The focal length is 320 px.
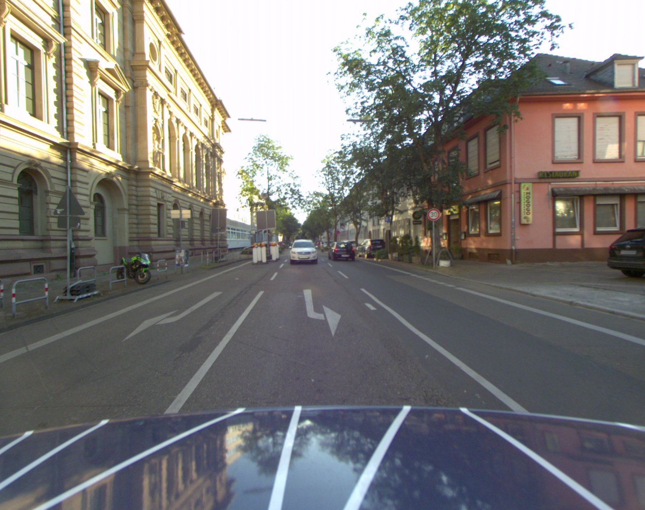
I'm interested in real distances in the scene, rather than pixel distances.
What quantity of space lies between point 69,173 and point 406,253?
1823 centimetres

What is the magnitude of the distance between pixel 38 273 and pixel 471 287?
16.0 m

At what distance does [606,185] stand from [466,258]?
290 inches

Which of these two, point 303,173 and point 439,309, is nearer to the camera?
point 439,309

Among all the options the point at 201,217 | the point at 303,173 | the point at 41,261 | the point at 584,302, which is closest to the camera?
the point at 584,302

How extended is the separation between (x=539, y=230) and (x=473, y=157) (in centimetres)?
583

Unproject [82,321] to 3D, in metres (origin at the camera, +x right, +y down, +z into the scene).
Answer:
(-5.44, 1.49, 6.87)

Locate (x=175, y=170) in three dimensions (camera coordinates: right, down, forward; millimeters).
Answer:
(-11257, -6388, 23360)

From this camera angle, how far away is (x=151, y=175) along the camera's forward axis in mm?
17932

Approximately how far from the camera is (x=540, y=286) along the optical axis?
11052 millimetres

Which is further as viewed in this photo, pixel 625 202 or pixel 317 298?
pixel 625 202

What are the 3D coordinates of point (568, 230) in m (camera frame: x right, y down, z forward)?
(12.14, -1.23, 17.09)

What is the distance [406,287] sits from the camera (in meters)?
11.1

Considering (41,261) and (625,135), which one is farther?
(625,135)

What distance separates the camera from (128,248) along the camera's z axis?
17.3 metres

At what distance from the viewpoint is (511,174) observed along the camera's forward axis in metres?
16.6

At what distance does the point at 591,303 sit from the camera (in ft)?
27.6

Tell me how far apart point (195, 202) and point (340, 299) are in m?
21.7

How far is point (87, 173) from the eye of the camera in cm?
1377

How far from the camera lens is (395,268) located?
62.2ft

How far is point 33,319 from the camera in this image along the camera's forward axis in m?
6.75

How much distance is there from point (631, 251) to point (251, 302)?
11.6 metres

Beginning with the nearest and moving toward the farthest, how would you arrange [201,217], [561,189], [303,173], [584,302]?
1. [584,302]
2. [561,189]
3. [201,217]
4. [303,173]
